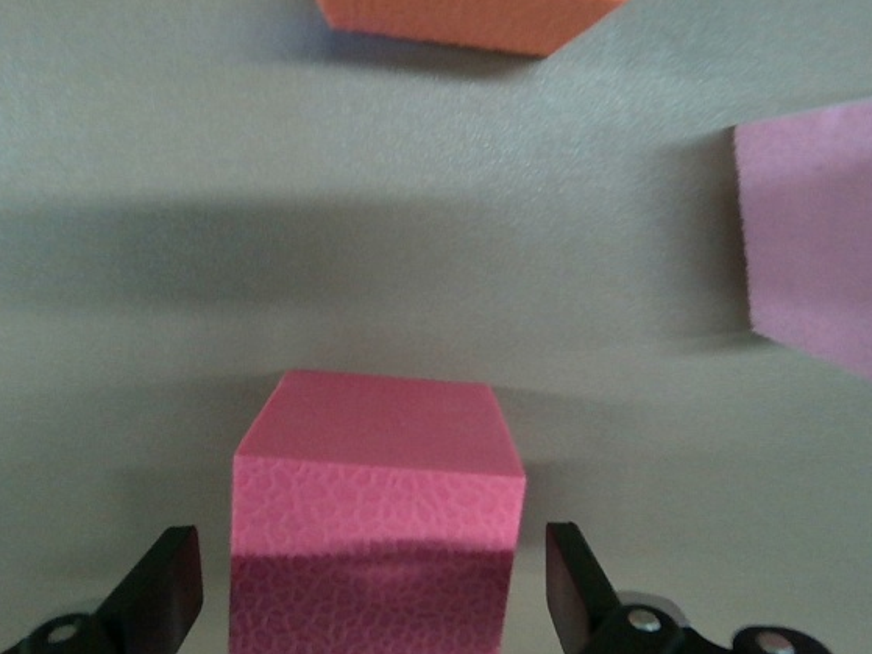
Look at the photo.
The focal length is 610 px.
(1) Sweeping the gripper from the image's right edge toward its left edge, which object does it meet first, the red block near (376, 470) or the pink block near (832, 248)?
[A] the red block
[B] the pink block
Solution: [B]
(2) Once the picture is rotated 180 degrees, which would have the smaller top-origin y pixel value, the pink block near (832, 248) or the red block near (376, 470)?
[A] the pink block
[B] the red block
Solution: [B]
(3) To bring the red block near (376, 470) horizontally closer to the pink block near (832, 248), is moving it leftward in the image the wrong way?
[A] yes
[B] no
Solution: [A]
